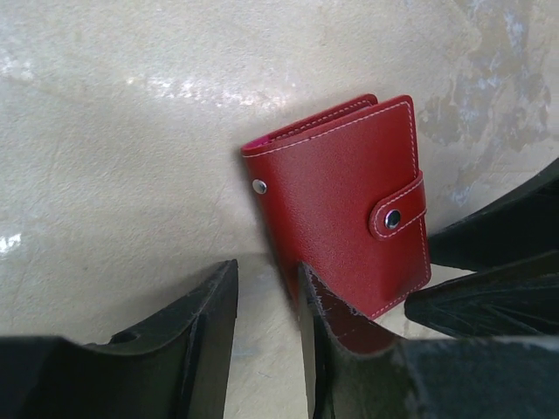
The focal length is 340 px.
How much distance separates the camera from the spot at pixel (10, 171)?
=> 0.107 meters, roughly.
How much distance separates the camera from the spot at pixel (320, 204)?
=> 0.143 meters, roughly.
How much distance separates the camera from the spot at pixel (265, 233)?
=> 0.155 meters, roughly.
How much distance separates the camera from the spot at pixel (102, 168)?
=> 0.119 meters, roughly.
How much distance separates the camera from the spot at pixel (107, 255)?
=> 0.126 meters, roughly.
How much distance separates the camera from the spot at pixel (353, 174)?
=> 0.146 meters, roughly.
